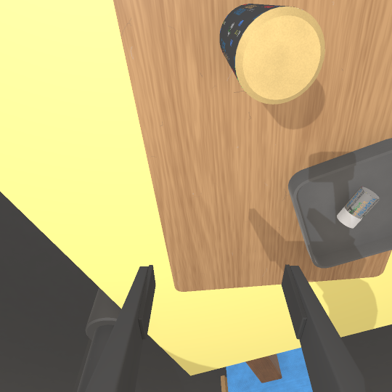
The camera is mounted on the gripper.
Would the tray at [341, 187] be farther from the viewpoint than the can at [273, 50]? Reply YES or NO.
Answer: YES
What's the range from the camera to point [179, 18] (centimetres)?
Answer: 27.2 cm
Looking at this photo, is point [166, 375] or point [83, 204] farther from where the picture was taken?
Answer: Point [166, 375]
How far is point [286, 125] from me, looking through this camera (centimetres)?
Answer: 33.0 cm
